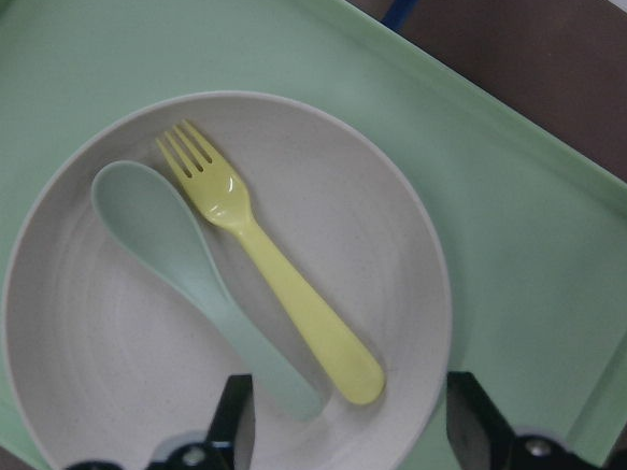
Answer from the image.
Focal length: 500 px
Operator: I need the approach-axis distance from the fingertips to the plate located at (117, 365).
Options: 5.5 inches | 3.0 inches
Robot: 3.0 inches
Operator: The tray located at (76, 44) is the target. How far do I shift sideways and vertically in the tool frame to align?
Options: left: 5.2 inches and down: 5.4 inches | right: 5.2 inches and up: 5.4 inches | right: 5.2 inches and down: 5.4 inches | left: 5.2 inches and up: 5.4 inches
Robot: left: 5.2 inches and up: 5.4 inches
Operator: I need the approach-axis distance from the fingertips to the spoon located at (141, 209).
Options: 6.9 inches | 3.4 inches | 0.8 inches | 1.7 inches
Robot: 3.4 inches
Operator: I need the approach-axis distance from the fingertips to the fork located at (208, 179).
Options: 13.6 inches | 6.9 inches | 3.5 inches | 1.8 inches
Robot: 3.5 inches
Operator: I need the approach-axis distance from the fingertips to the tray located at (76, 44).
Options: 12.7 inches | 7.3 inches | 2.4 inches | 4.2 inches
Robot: 4.2 inches
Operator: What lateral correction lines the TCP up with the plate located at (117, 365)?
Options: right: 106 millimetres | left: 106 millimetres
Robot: left: 106 millimetres
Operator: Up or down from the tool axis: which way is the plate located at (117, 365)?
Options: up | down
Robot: down
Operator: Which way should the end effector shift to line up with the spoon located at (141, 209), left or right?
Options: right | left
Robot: left
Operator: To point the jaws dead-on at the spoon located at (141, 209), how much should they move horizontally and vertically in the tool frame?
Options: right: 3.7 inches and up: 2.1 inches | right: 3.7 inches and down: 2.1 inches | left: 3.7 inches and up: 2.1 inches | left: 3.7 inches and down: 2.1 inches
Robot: left: 3.7 inches and up: 2.1 inches
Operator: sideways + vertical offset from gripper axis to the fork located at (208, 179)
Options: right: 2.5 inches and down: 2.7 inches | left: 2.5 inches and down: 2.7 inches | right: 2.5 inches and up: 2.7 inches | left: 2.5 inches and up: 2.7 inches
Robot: left: 2.5 inches and up: 2.7 inches
